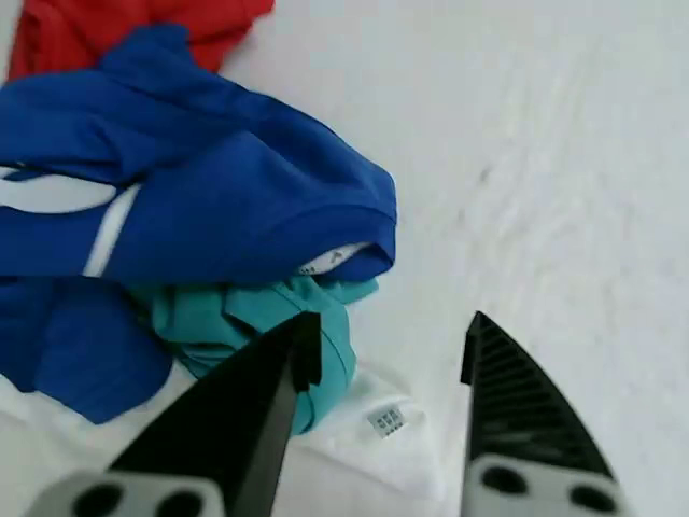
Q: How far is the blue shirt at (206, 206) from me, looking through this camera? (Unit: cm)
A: Roughly 18.3 centimeters.
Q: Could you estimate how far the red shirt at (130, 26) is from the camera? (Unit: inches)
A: Roughly 9.7 inches.
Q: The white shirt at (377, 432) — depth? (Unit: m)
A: Roughly 0.222 meters.
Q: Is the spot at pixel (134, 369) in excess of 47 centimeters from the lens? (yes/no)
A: No.
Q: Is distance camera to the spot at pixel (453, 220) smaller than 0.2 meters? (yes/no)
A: No.
